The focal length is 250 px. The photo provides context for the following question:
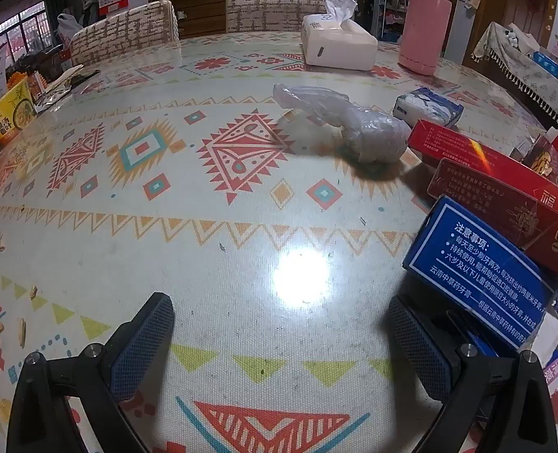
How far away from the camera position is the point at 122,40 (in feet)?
1.510

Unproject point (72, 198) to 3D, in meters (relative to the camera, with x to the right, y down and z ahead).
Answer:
(-0.172, -0.022, 0.158)

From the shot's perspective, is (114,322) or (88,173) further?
(88,173)

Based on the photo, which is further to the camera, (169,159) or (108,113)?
(108,113)

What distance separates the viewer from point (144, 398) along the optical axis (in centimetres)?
8.6

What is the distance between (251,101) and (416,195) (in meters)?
0.174

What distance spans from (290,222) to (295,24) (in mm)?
793

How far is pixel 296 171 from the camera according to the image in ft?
0.549

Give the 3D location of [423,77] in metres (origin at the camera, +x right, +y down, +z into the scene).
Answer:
(0.228, -0.236, 0.302)

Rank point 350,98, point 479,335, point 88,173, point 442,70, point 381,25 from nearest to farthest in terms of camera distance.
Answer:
point 479,335, point 88,173, point 350,98, point 442,70, point 381,25

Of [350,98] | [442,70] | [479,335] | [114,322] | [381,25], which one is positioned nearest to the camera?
[479,335]

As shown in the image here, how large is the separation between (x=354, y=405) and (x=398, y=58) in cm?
49.9

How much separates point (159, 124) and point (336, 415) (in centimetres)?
25.7

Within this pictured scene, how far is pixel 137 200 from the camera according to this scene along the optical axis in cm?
15.5

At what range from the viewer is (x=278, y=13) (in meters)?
0.590

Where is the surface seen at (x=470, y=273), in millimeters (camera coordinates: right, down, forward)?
(70, 18, 72)

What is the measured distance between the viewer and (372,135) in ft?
0.494

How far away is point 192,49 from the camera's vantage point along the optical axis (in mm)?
371

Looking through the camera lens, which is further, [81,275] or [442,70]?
[442,70]

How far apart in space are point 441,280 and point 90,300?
0.173m

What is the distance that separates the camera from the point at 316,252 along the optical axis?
0.433 feet

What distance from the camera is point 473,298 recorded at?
7.0 centimetres

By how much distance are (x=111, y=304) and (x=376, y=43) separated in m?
0.382
